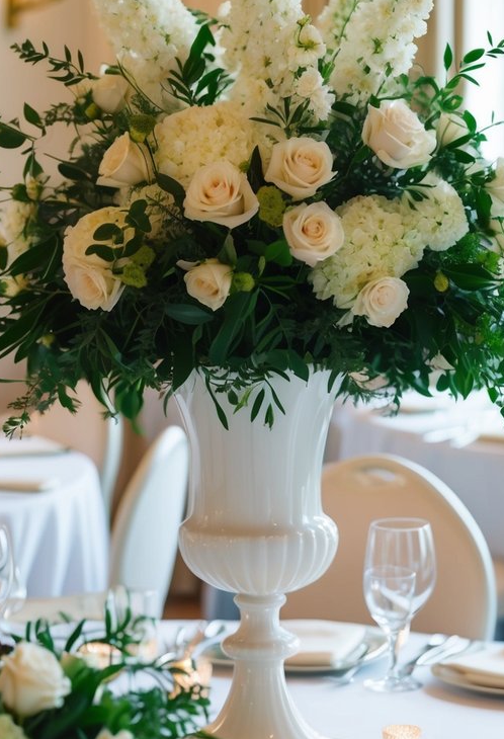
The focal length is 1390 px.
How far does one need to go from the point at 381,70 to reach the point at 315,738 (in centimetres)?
80

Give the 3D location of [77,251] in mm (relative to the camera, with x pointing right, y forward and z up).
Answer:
(-190, 1506, 128)

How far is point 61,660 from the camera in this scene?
1.23 m

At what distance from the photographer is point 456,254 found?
158 cm

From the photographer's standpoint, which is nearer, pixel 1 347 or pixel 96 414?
pixel 1 347

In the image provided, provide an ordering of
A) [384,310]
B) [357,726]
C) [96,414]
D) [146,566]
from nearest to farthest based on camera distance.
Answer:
[384,310] → [357,726] → [146,566] → [96,414]

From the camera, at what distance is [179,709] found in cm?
121

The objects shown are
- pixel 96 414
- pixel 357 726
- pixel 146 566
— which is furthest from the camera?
pixel 96 414

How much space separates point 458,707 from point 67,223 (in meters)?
0.86

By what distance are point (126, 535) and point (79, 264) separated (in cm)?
206

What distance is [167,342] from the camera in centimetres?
154

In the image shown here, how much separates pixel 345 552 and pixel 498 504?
1.33 metres

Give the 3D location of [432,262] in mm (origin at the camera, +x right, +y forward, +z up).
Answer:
(205, 1571, 121)

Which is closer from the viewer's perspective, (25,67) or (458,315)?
(458,315)

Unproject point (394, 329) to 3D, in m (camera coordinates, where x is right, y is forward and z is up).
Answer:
(0.16, 1.58, 0.05)

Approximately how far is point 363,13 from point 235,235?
0.29 metres

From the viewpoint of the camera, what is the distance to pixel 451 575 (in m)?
2.56

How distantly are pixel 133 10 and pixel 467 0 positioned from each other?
4.15 m

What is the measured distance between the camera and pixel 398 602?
1916 mm

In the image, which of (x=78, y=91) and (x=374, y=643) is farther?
(x=374, y=643)

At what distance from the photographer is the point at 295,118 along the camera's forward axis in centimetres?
153

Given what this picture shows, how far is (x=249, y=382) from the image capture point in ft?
5.12

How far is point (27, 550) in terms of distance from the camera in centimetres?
346
